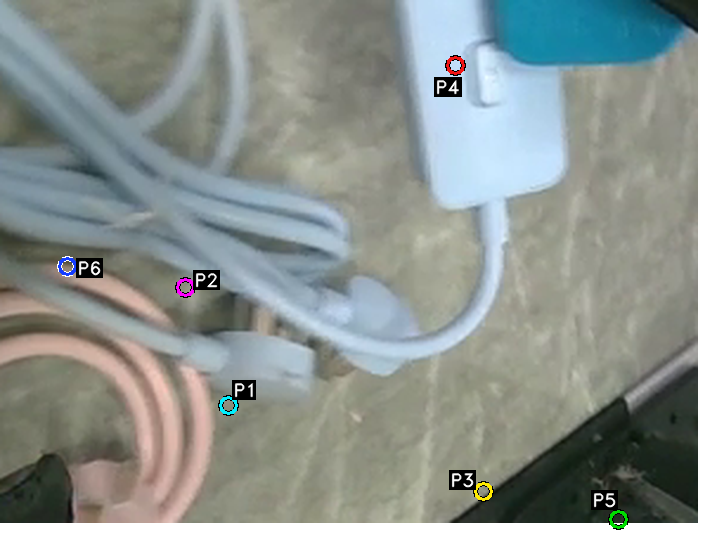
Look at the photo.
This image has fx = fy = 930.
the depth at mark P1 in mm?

333 mm

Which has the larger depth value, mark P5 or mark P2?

Mark P2

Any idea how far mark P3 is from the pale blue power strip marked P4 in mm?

238 mm

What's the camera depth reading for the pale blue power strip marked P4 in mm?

264 mm

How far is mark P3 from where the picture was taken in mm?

434 mm

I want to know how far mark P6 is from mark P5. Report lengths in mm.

204 mm

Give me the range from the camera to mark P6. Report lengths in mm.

289 mm

